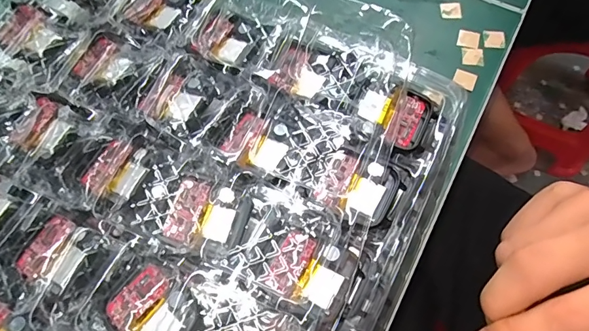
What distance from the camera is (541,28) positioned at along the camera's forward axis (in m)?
0.720

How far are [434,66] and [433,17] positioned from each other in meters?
0.044

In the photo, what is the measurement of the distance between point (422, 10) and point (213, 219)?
0.772 feet

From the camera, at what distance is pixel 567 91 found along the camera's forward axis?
47.90 inches

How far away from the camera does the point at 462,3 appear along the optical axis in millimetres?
317

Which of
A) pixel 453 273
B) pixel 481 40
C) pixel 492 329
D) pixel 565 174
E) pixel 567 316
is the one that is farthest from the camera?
pixel 565 174

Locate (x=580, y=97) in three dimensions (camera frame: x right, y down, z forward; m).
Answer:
(0.855, -0.203, 1.221)

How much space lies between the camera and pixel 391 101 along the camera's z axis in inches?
8.86

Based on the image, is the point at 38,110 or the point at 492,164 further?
the point at 492,164

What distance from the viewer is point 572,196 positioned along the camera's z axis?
20.4 centimetres

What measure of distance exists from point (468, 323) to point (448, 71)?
11.98 inches

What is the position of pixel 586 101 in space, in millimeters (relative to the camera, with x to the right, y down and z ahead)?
(862, -188, 1203)

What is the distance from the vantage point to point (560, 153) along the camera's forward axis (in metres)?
1.009

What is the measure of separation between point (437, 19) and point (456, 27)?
0.016 meters

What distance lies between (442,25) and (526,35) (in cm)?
54.6

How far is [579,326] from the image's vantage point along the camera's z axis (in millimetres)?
161

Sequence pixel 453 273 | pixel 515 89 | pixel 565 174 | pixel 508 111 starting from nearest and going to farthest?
pixel 453 273
pixel 508 111
pixel 565 174
pixel 515 89

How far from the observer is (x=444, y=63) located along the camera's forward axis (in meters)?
0.297

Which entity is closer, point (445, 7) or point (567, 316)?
point (567, 316)

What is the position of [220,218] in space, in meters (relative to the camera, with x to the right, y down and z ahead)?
(-0.037, 0.026, 0.203)

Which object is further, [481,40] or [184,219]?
[481,40]

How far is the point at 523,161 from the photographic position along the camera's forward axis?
3.162ft

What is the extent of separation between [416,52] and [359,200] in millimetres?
148
